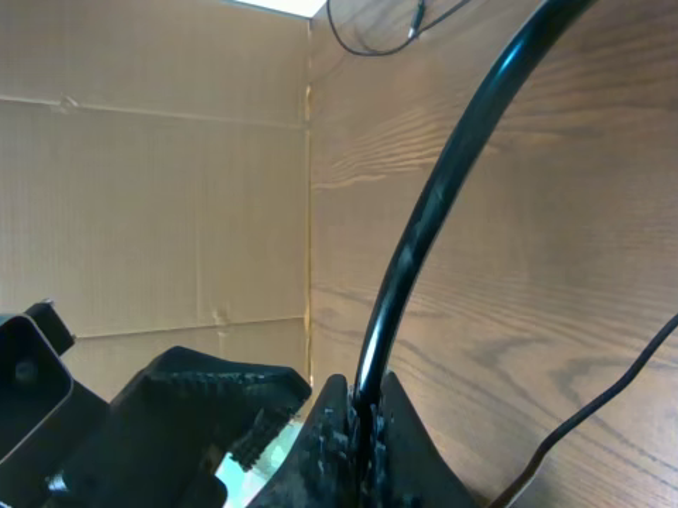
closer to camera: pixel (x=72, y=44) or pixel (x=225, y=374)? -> Pixel (x=225, y=374), I think.
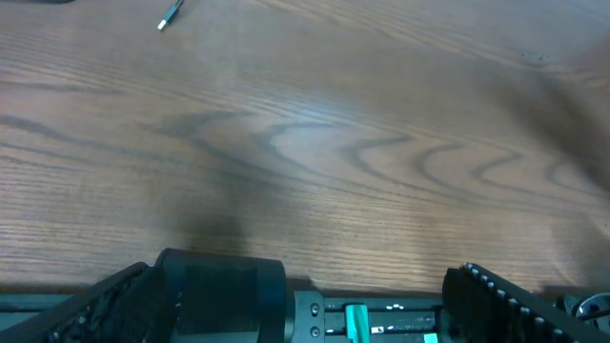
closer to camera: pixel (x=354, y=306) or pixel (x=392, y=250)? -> Pixel (x=354, y=306), I think.
